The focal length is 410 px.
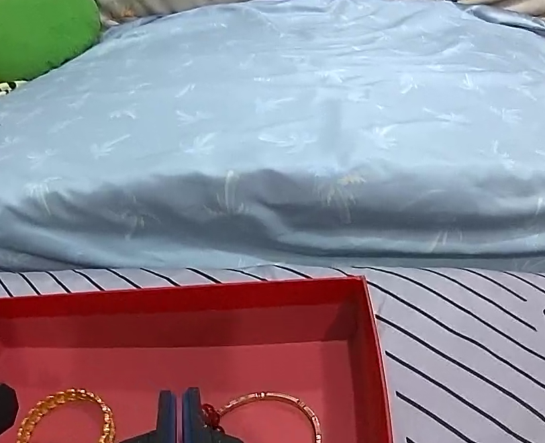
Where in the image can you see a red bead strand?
(210,413)

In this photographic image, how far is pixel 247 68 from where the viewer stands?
535 mm

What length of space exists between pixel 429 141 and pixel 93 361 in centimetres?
31.4

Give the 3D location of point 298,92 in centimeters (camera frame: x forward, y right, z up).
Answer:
(44.6, 3.3, 14.3)

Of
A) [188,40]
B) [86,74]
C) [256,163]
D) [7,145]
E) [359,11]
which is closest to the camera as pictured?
[256,163]

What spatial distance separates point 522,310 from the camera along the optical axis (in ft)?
0.754

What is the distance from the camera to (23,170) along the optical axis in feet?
1.236

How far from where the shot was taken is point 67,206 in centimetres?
33.9

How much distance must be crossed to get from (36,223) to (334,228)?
0.885 feet

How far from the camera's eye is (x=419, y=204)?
312mm

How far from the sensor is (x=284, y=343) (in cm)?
22.4

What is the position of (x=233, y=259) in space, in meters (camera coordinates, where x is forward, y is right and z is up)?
(0.353, -0.033, -0.032)

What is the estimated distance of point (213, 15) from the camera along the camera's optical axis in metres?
0.876

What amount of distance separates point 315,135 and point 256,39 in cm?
40.4

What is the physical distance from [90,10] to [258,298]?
99.8cm

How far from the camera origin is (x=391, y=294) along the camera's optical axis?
0.820 feet

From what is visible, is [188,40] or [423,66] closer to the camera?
[423,66]

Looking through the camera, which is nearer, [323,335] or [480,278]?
[323,335]
